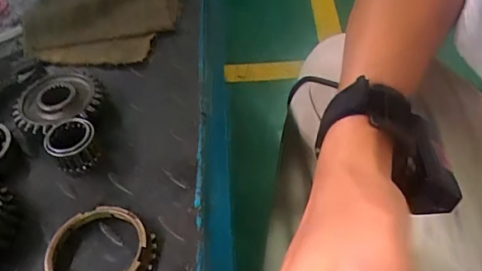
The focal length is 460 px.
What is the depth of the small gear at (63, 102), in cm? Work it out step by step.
Opposite edges: (13, 117), (101, 83)
Actual size ≈ 7.3 cm
Apparent size = √((101 − 13)² + (117 − 83)²) = 94 px
Depth = focal length × actual size ÷ apparent size = 460 × 7.3 ÷ 94 = 35.7 cm
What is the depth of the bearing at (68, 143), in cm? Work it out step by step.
Opposite edges: (73, 117), (73, 176)
Actual size ≈ 4.1 cm
Apparent size = 176 − 117 = 59 px
Depth = focal length × actual size ÷ apparent size = 460 × 4.1 ÷ 59 = 32.0 cm
